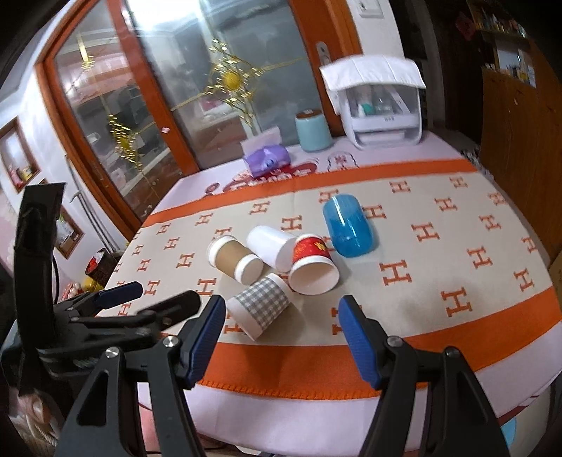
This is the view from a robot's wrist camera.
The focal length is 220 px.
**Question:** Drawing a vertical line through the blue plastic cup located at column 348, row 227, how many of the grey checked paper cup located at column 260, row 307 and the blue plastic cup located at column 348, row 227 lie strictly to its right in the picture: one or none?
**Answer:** None.

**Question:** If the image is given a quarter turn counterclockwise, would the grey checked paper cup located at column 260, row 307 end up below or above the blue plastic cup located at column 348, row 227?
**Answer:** Below.

